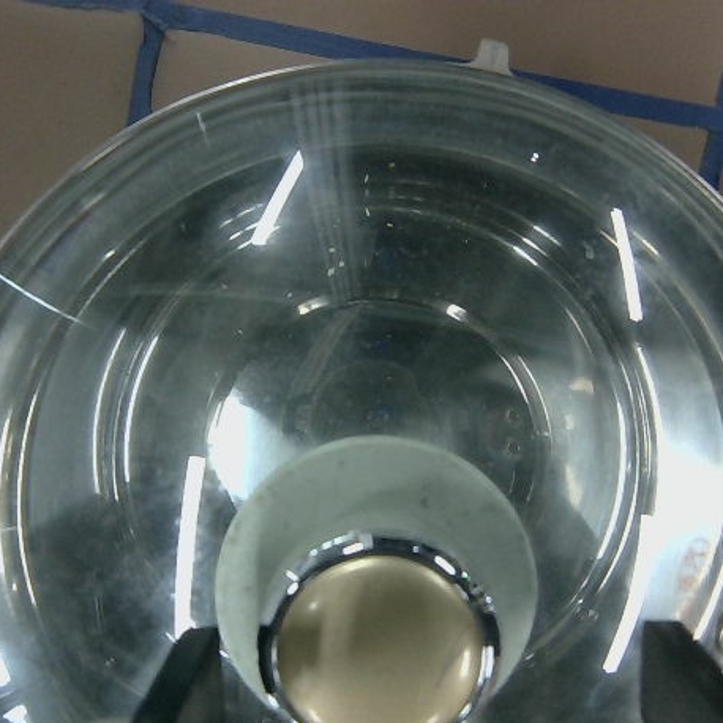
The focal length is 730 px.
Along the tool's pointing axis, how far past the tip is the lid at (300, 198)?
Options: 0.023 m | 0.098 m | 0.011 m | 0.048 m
0.048 m
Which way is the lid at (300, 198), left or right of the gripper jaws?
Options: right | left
left
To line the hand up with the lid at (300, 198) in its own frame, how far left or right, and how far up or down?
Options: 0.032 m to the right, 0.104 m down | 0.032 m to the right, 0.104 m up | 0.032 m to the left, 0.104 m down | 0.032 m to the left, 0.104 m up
0.032 m to the left, 0.104 m up
